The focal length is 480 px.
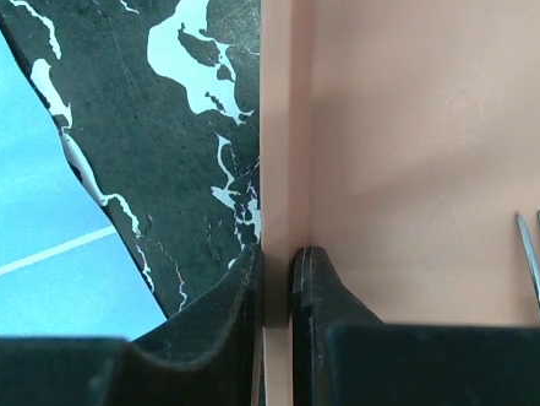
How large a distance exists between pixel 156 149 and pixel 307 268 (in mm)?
76

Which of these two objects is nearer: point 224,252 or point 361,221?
point 361,221

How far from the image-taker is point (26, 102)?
6.57 inches

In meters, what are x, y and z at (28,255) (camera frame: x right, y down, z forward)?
(-0.091, 0.020, 0.190)

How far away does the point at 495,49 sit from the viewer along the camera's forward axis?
0.125 meters

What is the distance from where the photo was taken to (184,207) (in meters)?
0.173

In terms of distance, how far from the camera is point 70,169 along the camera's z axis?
17.3cm

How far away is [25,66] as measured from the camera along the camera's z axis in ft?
0.536

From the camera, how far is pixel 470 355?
0.105 ft

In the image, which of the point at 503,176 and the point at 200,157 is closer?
the point at 503,176

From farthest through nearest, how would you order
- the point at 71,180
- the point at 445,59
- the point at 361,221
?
the point at 71,180 > the point at 361,221 > the point at 445,59

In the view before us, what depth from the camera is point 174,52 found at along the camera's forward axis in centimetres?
15.3

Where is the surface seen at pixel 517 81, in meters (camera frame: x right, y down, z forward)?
(0.068, -0.033, 0.126)

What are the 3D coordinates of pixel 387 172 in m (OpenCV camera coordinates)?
(0.036, -0.009, 0.143)

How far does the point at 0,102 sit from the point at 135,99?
0.047 m

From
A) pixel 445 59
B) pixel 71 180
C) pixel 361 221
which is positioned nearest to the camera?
pixel 445 59

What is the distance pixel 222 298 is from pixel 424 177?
0.075 meters

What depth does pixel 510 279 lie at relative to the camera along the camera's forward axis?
0.148 metres

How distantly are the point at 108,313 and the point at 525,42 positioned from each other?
0.566 feet

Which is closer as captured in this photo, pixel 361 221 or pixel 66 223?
pixel 361 221

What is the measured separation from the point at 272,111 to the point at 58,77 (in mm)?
80

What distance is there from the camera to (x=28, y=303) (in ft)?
0.650

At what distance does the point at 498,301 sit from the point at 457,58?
7.9 cm
